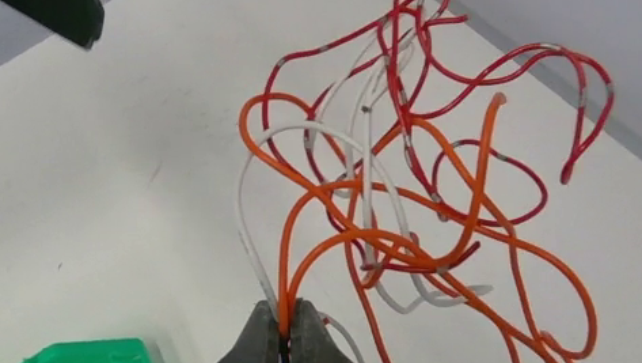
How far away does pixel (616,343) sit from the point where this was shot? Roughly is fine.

Around 0.39 m.

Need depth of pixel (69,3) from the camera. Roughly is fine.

It's about 0.21 m away.

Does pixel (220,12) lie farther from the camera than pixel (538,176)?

Yes.

